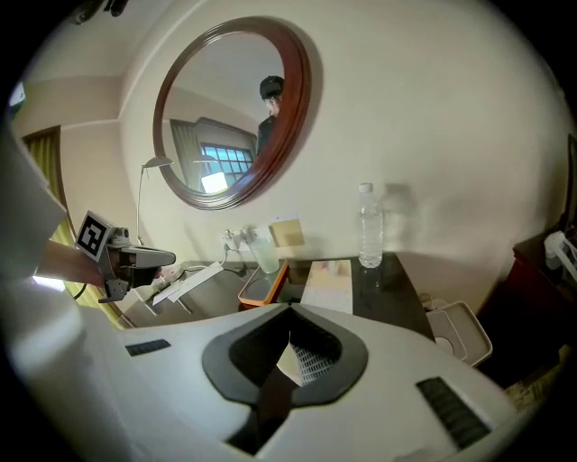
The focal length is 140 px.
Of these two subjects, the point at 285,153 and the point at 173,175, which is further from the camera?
the point at 173,175

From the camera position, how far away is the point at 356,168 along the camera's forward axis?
317 mm

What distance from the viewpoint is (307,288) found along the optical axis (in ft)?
1.070

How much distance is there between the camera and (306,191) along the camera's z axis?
0.385 metres

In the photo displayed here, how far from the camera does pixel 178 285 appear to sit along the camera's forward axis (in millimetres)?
502

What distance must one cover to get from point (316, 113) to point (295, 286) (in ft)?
1.566

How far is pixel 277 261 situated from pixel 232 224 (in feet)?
0.826

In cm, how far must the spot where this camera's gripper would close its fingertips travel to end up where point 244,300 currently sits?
29.3

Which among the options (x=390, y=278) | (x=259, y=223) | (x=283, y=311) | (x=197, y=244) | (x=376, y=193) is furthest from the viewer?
(x=197, y=244)

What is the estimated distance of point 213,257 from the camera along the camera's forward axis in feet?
2.174

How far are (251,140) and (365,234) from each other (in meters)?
0.418

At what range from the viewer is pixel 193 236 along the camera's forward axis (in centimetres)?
65.4

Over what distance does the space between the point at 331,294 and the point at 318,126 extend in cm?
42.3

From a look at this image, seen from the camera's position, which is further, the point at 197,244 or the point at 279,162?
the point at 197,244

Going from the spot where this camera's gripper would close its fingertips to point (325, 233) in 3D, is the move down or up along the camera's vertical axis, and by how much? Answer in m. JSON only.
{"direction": "up", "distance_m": 0.055}

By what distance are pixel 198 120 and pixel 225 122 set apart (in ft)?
0.517

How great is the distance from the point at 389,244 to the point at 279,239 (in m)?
0.365

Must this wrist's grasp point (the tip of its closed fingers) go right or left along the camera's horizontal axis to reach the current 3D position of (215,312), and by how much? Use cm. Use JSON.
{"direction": "left", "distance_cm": 21.1}

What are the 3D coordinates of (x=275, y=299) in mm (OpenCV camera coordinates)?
(-41, 174, 341)

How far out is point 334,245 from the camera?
42.8 cm

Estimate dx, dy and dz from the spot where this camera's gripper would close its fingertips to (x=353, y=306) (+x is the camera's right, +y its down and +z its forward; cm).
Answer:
(14.2, 10.2, 14.9)

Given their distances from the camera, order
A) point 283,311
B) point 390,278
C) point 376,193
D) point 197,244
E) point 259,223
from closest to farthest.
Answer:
1. point 283,311
2. point 390,278
3. point 376,193
4. point 259,223
5. point 197,244

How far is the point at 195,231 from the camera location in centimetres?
63.0

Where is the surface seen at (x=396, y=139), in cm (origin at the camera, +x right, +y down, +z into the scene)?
(26.8, -24.1, 25.2)

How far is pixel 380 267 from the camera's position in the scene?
32.8 centimetres

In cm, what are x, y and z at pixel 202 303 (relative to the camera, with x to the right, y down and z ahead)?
(-29.5, 23.2, 37.7)

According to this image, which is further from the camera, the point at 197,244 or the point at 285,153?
the point at 197,244
